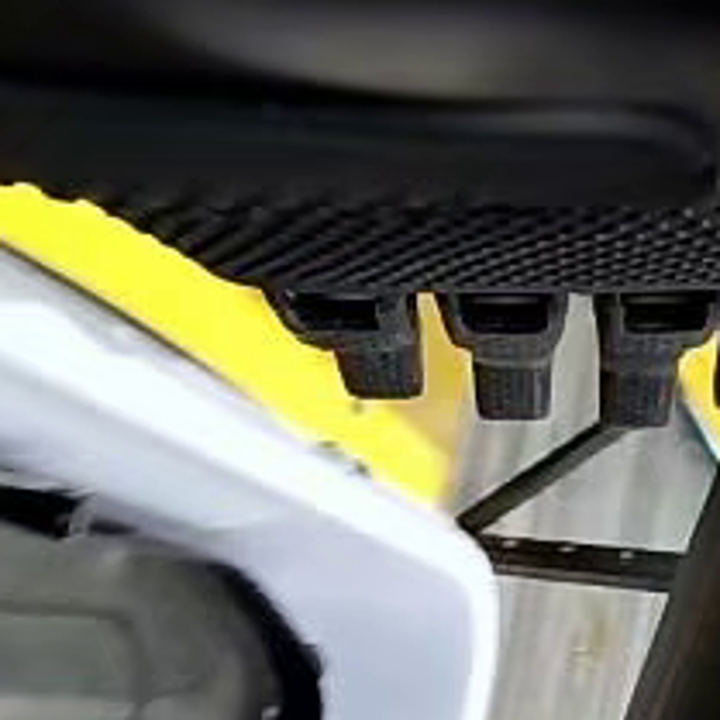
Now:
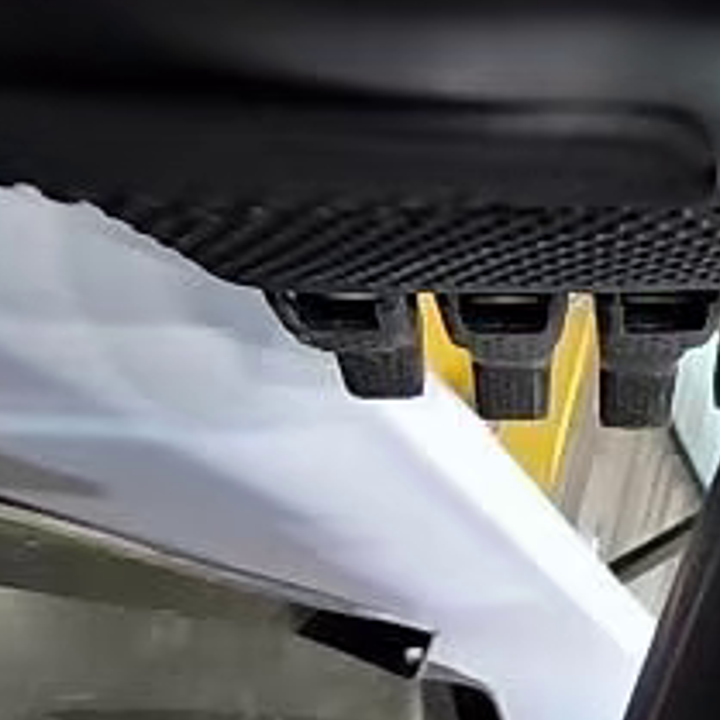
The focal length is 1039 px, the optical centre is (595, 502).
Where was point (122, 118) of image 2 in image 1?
on the gripper
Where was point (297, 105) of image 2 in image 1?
on the gripper
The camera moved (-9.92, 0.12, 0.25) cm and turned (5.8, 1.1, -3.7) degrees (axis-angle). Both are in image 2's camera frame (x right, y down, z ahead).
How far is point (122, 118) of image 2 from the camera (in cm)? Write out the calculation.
Match in image 1: it moves with the camera, so can't triangulate
Depth ≈ 6.3 cm
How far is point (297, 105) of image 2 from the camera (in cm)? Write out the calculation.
Match in image 1: it moves with the camera, so can't triangulate
Depth ≈ 6.2 cm
